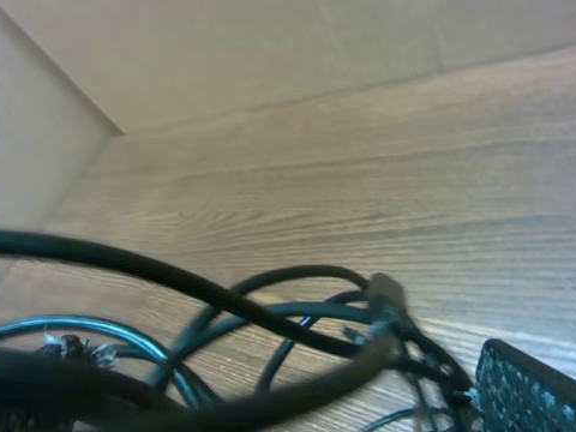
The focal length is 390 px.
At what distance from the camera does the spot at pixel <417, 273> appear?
About 391 mm.

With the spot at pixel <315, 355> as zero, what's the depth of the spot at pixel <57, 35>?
Close to 428 mm.

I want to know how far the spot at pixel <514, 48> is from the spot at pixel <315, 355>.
Around 459 mm.

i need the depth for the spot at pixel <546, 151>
402 mm or so.

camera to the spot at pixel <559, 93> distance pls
The depth is 438 mm.

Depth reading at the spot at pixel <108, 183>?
It's roughly 892 mm from the lens.

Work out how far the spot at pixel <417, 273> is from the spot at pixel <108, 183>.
Somewhere around 749 mm.

